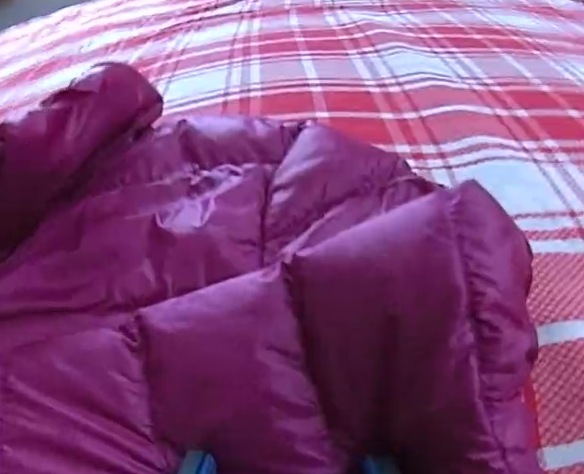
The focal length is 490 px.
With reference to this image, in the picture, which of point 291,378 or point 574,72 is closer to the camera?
point 291,378

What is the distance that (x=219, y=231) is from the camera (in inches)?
6.06

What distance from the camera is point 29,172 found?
158 millimetres

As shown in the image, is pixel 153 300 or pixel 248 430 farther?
pixel 153 300

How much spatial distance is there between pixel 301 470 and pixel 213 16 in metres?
0.58

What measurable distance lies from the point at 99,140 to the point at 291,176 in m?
0.08

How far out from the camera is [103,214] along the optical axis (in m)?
0.17

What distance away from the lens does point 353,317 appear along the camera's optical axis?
0.10 meters

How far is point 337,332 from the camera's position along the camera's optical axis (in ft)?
0.34

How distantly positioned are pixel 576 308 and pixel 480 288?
0.251 ft

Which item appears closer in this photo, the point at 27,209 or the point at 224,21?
the point at 27,209

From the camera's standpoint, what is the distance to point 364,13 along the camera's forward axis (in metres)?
0.49

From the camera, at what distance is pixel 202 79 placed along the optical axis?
34.9 cm

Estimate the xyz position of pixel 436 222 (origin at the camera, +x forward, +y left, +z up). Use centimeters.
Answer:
(10.8, -3.3, 0.4)

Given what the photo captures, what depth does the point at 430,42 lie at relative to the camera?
0.38m

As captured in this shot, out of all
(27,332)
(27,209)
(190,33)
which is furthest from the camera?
(190,33)

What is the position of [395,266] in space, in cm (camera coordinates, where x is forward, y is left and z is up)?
(10.4, -2.2, -0.6)

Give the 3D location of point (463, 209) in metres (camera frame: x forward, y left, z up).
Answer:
(0.112, -0.041, 0.008)

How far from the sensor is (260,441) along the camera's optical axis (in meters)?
0.10

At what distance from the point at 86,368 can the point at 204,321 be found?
0.03 m

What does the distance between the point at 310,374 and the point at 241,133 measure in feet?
0.41

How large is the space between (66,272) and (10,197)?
3.9cm

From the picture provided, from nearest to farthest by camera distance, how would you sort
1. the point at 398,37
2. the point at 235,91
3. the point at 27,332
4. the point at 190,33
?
the point at 27,332 → the point at 235,91 → the point at 398,37 → the point at 190,33
